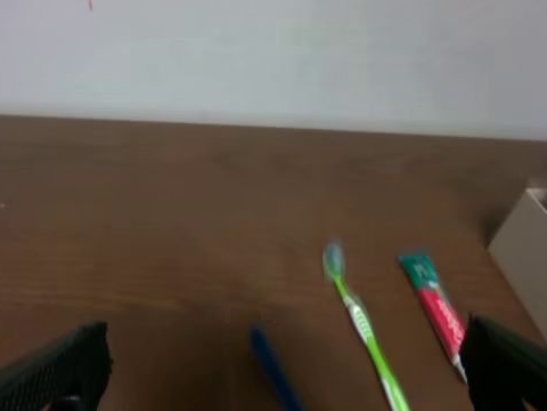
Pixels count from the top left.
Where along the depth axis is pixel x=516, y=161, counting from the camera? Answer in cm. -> 60.1 cm.
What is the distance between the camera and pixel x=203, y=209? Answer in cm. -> 45.0 cm.
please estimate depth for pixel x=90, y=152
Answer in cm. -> 52.2 cm.
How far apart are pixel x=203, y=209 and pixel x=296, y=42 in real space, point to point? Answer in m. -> 0.280 m.
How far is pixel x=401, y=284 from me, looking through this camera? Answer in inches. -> 15.2 in.
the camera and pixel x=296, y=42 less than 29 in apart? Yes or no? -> Yes.
